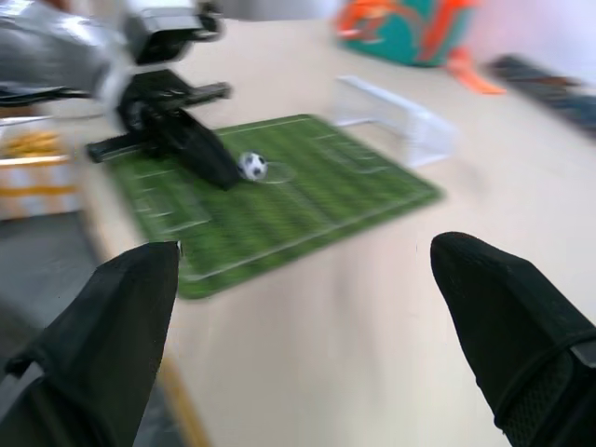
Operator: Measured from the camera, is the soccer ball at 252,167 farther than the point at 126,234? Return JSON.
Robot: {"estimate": true}
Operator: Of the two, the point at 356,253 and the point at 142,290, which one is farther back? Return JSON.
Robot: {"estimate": "point at 356,253"}
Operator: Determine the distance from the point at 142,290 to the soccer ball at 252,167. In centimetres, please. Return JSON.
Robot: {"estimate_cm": 21.2}
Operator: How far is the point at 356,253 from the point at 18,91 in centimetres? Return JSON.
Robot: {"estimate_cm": 29.7}
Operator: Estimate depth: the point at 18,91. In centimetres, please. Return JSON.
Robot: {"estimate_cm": 29.4}
